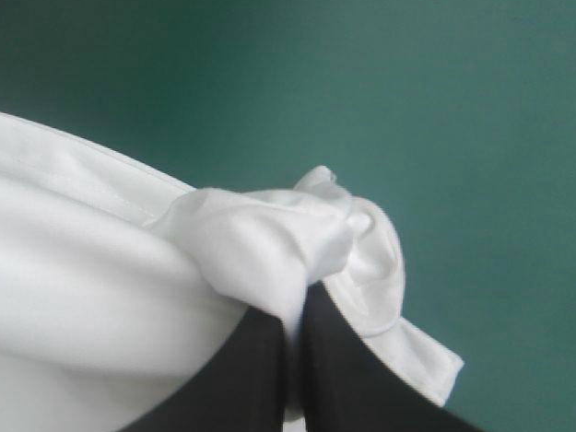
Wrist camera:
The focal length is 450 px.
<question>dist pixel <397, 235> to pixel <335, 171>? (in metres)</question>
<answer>0.035 m.</answer>
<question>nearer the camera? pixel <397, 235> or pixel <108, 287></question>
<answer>Pixel <108, 287>.</answer>
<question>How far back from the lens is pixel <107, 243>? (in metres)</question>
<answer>0.142 m.</answer>
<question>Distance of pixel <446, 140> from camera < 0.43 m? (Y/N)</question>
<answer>Y.</answer>
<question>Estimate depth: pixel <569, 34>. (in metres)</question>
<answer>0.197 m.</answer>
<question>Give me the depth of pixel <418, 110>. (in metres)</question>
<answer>0.191 m.</answer>
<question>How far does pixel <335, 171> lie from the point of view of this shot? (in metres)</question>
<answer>0.186 m.</answer>
